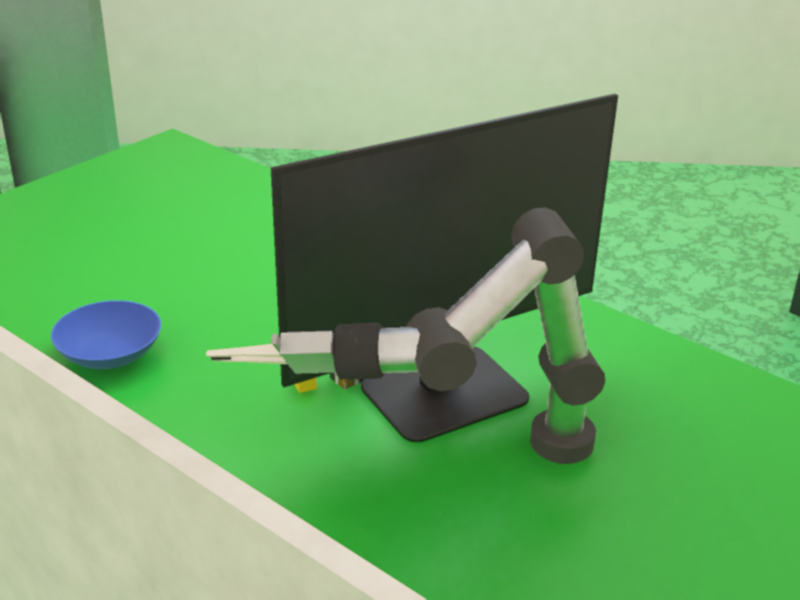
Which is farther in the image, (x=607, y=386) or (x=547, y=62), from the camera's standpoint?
(x=547, y=62)

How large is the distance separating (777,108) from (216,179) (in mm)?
2495

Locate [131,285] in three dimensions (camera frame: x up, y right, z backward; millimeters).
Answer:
(26, -472, -1908)

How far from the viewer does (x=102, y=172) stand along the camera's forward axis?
228.9 cm

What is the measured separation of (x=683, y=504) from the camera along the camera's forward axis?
1460 millimetres

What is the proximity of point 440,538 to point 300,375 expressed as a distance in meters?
0.29

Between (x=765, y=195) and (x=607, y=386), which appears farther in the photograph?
(x=765, y=195)

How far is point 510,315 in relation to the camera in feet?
5.38

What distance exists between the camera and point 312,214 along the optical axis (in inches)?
53.90

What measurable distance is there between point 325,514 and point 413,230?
1.299 feet

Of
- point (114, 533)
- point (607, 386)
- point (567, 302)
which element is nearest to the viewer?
point (114, 533)

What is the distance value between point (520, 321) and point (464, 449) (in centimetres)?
35.3

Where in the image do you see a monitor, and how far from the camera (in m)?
(433, 239), 1.490 m

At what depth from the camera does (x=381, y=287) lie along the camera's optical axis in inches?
58.46

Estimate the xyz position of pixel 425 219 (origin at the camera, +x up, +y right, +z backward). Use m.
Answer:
(0.109, 0.034, -1.466)

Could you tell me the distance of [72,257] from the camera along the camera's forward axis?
1986 millimetres

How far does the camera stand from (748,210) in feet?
12.41

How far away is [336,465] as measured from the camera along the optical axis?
4.967 ft
